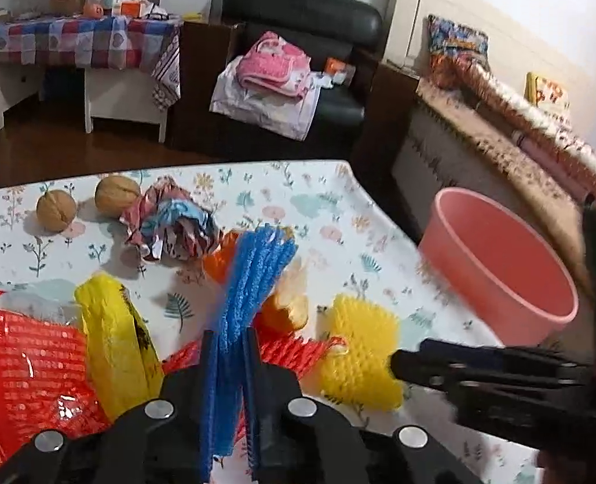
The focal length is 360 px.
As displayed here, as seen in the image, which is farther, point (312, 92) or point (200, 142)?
point (200, 142)

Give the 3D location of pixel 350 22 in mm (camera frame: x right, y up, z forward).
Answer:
(310, 1082, 1532)

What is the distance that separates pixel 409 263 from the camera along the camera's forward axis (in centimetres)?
33.4

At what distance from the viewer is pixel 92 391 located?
0.137 m

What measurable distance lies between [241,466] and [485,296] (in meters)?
0.254

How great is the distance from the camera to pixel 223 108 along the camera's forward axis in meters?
1.219

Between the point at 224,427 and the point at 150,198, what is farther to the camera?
the point at 150,198

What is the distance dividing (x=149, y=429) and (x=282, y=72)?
130.0cm

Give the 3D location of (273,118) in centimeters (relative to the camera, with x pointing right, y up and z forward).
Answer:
(-7.7, 44.7, 123.9)

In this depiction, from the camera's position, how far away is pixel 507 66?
1.684 m

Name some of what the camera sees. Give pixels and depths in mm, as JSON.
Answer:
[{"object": "crumpled wrapper", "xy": [171, 227], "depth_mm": 232}, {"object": "red printed bag", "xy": [3, 380], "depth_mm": 95}, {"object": "yellow wrapper", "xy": [119, 345], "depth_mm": 161}]

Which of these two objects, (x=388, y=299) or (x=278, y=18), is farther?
(x=278, y=18)

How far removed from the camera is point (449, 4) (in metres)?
1.502

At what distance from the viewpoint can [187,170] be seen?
0.338m

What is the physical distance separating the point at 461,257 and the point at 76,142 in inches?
59.93

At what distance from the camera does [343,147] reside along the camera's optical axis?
1378 millimetres

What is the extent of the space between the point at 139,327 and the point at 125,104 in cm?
142.1

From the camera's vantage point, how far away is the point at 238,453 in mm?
162
